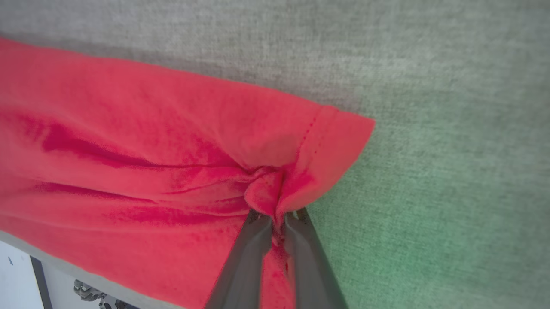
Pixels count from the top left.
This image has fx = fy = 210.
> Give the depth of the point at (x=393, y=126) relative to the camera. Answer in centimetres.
Roughly 7.1 cm.
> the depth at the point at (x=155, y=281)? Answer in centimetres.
Roughly 12.3 cm.
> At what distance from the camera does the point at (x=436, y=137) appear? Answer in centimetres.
Roughly 6.9 cm.
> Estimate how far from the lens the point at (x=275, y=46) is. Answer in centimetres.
Roughly 7.4 cm.
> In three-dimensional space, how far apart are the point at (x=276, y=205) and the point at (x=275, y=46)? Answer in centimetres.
Roughly 5.8 cm.
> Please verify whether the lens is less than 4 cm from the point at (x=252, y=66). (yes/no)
No.
